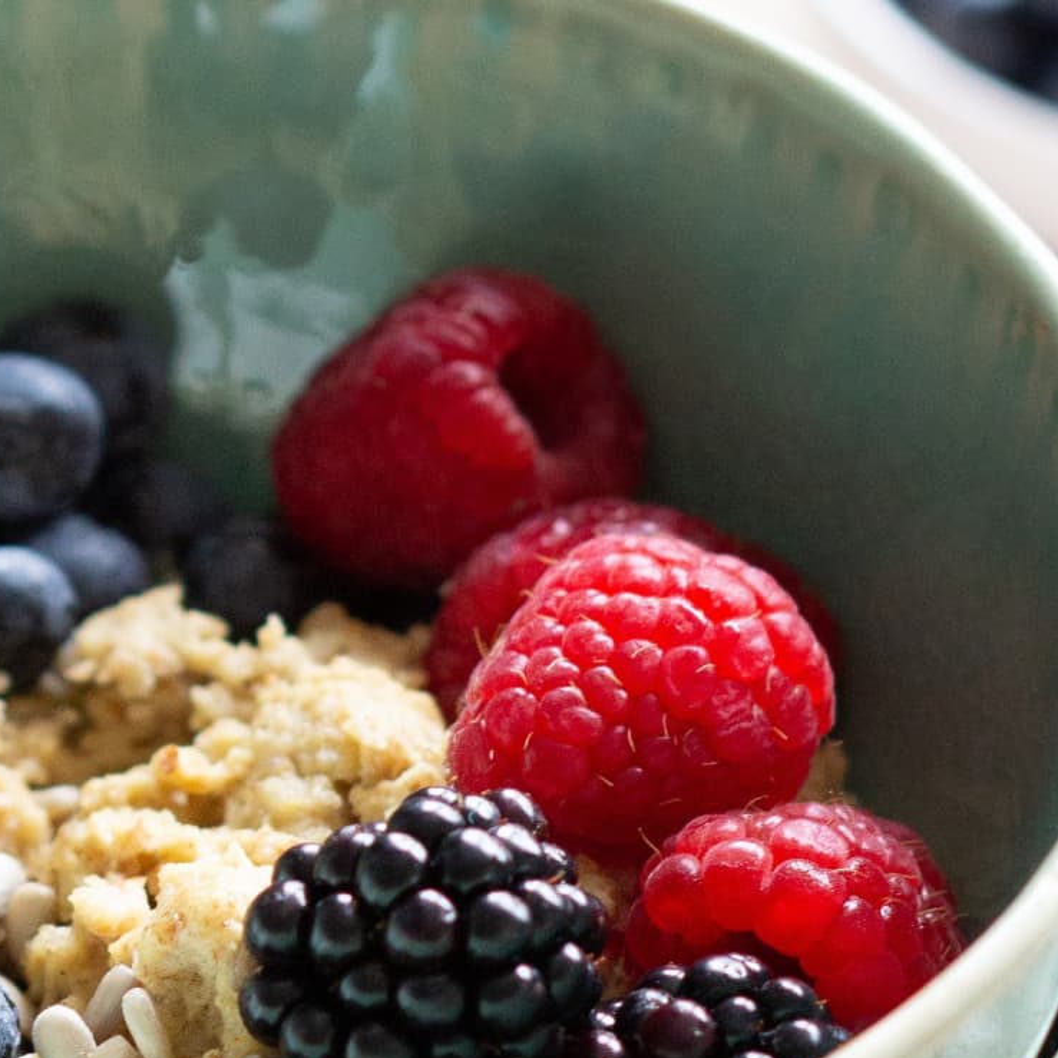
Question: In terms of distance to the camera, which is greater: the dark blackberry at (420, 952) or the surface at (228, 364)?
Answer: My answer is the surface at (228, 364).

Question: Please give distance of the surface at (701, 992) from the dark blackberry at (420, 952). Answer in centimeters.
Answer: Close to 1.7 cm.

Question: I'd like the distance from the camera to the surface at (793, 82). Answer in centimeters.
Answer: That's 22.9 cm.

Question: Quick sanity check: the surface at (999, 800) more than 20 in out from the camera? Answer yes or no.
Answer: No.

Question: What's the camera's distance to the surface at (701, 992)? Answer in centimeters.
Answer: About 18.8 cm from the camera.

